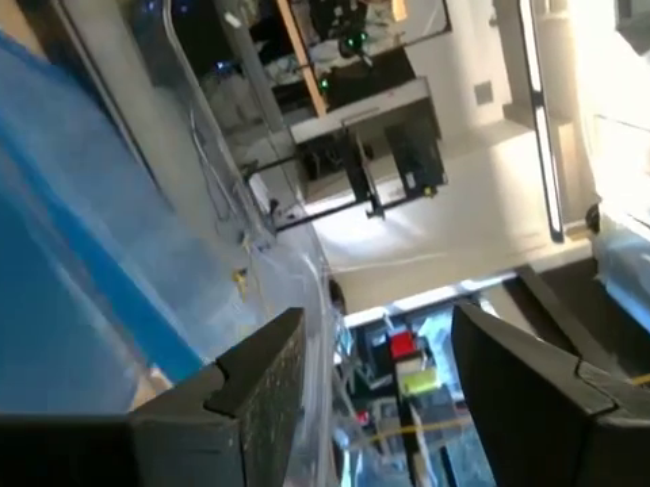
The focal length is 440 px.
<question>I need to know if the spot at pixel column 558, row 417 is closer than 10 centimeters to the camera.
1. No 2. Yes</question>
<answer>2</answer>
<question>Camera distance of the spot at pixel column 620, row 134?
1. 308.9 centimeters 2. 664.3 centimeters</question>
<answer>1</answer>
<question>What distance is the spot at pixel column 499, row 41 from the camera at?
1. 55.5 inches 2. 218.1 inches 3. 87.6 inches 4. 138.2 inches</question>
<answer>4</answer>
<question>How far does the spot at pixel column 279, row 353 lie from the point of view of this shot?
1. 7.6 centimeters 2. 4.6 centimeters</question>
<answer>1</answer>
